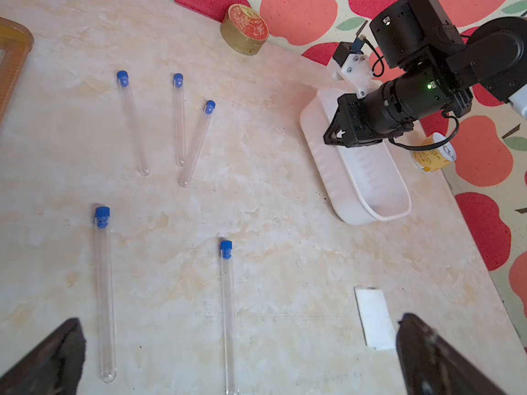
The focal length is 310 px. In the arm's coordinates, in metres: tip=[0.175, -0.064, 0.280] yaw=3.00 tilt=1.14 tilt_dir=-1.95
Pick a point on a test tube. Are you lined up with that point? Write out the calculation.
Test tube: at (121, 74)
Going straight down, the gripper lands at: (104, 366)
Error right in the image ≈ -0.058 m (measured parallel to the ground, though from here the point appears right of the landing spot)
Error up in the image ≈ 0.340 m
Image right, in the arm's axes = (cos(yaw), sin(yaw)) = (cos(3.00), sin(3.00)) = (-0.990, 0.141)
Image up, in the arm's axes = (-sin(yaw), cos(yaw)) = (-0.141, -0.990)
Move = error right × image right + error up × image up = -0.058 × (-0.990, 0.141) + 0.340 × (-0.141, -0.990) = (0.009, -0.345) m
Goal = tip + move = (0.175, -0.064) + (0.009, -0.345) = (0.184, -0.409) m
Length of the move = √(0.009² + (-0.345)²) = 0.345 m
Lined up (within 0.02 m)? 0.345 ≥ 0.02, so no
